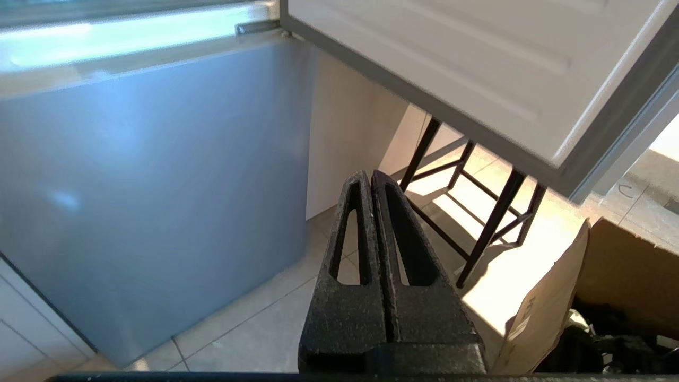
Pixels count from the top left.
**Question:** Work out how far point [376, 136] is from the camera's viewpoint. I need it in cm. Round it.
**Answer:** Somewhere near 132 cm.

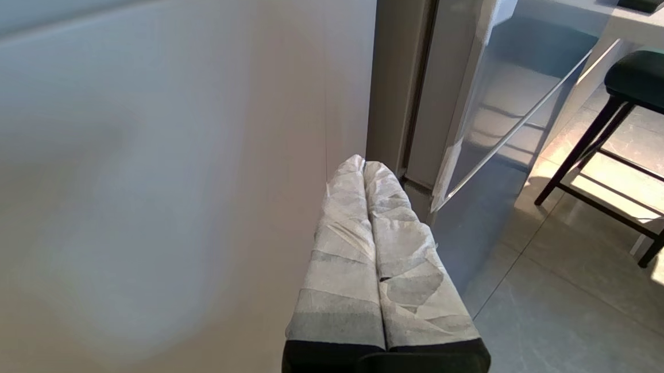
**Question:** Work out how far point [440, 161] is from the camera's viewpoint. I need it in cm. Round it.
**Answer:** Somewhere near 41 cm.

